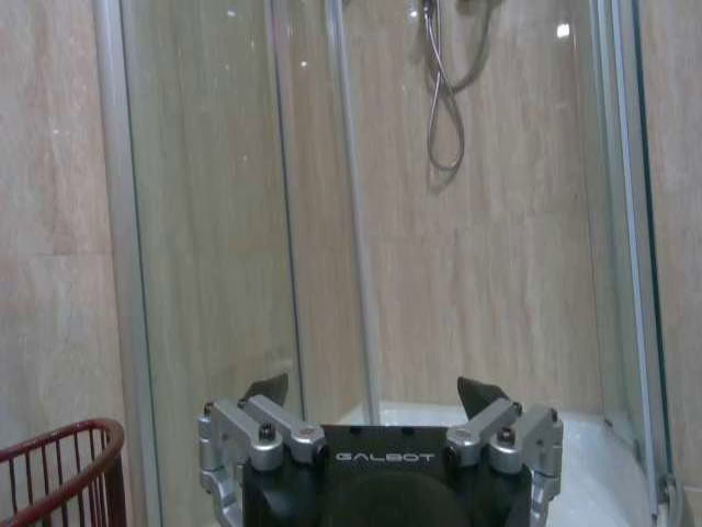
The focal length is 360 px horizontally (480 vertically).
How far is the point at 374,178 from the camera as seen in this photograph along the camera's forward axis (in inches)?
52.31

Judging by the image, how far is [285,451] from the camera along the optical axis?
0.14 metres

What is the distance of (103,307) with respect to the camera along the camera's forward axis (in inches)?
24.09

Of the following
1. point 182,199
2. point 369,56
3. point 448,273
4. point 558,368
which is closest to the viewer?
point 182,199

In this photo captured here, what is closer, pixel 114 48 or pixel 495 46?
pixel 114 48

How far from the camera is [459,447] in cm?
12.4

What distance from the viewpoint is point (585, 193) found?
3.405 feet

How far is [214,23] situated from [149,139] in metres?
0.22

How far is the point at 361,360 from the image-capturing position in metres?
0.47

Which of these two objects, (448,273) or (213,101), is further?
(448,273)

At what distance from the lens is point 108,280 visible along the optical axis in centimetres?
62.0

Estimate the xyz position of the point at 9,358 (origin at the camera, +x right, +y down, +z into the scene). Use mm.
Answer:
(-499, 99, 507)

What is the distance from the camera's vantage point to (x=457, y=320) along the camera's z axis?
1195 millimetres

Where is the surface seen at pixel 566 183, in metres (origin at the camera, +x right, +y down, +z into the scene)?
(0.632, -0.187, 1.059)

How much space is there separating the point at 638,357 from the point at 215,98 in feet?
2.56

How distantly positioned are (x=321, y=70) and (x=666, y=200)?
1.00 meters

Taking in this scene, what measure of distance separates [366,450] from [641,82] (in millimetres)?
779

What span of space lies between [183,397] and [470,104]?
1057 mm

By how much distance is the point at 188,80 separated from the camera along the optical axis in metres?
0.52

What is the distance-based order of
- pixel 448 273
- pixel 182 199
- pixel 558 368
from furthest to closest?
1. pixel 448 273
2. pixel 558 368
3. pixel 182 199

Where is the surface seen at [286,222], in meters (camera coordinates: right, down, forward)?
(-0.094, -0.046, 0.484)

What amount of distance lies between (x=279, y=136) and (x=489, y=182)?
0.86 m

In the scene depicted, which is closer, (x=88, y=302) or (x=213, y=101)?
(x=213, y=101)
